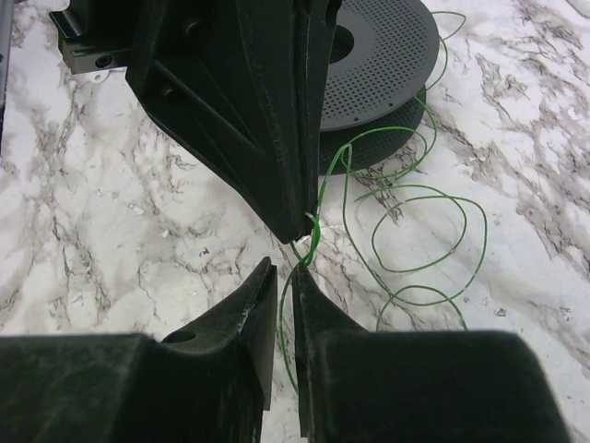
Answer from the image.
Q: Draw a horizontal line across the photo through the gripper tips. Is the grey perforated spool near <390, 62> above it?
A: yes
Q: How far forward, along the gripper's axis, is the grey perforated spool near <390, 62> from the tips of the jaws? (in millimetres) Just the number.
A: 217
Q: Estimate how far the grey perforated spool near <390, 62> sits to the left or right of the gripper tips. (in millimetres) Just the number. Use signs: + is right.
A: +85
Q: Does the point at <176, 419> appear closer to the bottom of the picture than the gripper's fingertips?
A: yes
